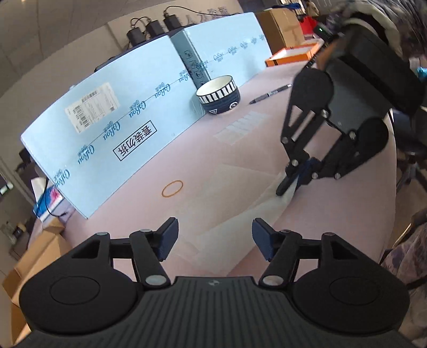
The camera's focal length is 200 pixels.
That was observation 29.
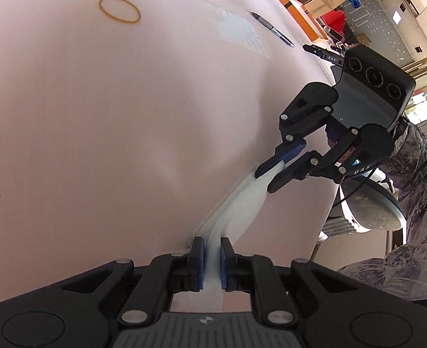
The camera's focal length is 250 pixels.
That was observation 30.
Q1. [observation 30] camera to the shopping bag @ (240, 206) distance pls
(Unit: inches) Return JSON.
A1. {"answer_in": 7.9}

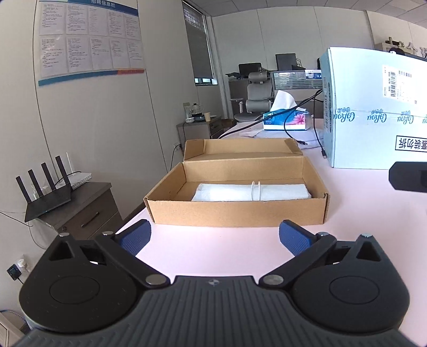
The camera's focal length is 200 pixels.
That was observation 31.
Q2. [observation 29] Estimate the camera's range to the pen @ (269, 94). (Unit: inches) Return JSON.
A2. {"answer_in": 20.0}

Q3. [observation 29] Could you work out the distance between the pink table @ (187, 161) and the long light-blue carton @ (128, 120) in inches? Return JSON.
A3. {"answer_in": 8.0}

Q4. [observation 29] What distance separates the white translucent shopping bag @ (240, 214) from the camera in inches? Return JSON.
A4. {"answer_in": 9.8}

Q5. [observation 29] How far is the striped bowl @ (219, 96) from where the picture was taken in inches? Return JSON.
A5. {"answer_in": 19.5}

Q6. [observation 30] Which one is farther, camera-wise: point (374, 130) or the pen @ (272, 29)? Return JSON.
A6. {"answer": "pen @ (272, 29)"}

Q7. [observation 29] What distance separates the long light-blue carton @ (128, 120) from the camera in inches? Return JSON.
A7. {"answer_in": 18.6}

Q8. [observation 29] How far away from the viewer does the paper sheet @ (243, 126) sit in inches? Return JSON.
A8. {"answer_in": 17.2}

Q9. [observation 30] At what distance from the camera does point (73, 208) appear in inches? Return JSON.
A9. {"answer_in": 4.7}

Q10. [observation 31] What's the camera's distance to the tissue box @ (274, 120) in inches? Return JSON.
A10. {"answer_in": 25.4}

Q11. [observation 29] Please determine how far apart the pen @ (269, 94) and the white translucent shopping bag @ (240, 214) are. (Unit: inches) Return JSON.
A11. {"answer_in": 15.4}

